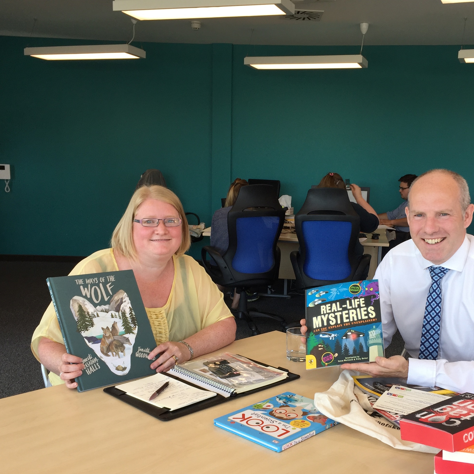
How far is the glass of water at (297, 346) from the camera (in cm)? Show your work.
Edges: (295, 326), (296, 361)
Actual size ≈ 11.8 cm
Size in the image = √((296 − 295)² + (361 − 326)²) = 35 px
Focal length ≈ 560 px
Distance = focal length × actual size / size in the image = 560 × 11.8 / 35 = 188.8 cm
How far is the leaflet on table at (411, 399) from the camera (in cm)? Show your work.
Edges: (373, 407), (449, 396)
Actual size ≈ 20.3 cm
Size in the image = √((449 − 373)² + (407 − 396)²) = 77 px
Distance = focal length × actual size / size in the image = 560 × 20.3 / 77 = 147.6 cm
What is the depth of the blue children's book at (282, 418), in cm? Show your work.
Edges: (214, 419), (335, 423)
Actual size ≈ 30.6 cm
Size in the image = √((335 − 214)² + (423 − 419)²) = 121 px
Distance = focal length × actual size / size in the image = 560 × 30.6 / 121 = 141.6 cm
